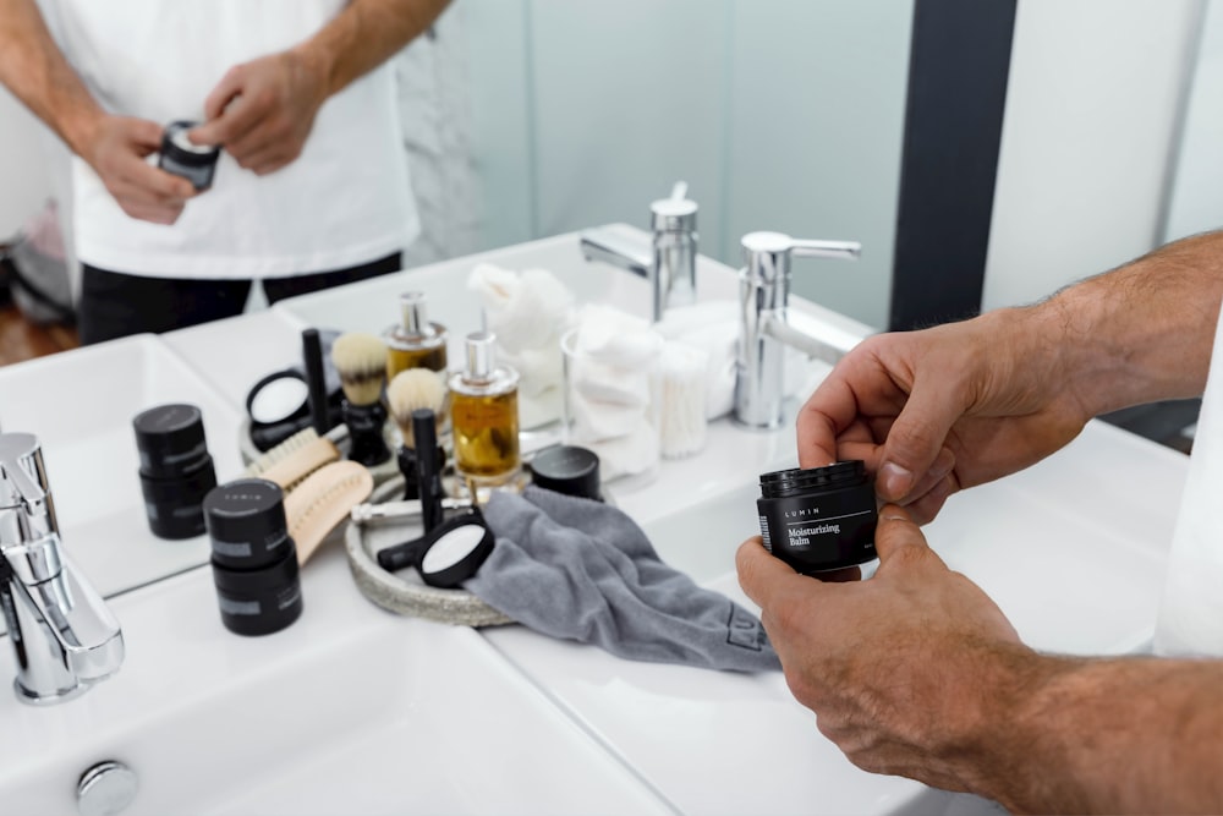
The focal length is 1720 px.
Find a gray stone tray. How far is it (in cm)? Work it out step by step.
Position in the image: (407, 579)
Edge pixels: (349, 524), (494, 625)
Apparent size = √((494 − 349)² + (625 − 524)²) = 177 px
True size ≈ 12.2 cm
Depth = focal length × true size ÷ apparent size = 1720 × 12.2 ÷ 177 = 118.6 cm
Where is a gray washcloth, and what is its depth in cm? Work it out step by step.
Position in the image: (608, 587)
Edge pixels: (486, 521), (779, 666)
Apparent size = √((779 − 486)² + (666 − 521)²) = 327 px
True size ≈ 22.0 cm
Depth = focal length × true size ÷ apparent size = 1720 × 22.0 ÷ 327 = 115.7 cm
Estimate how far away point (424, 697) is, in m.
1.186
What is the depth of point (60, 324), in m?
1.322
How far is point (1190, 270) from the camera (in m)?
1.096
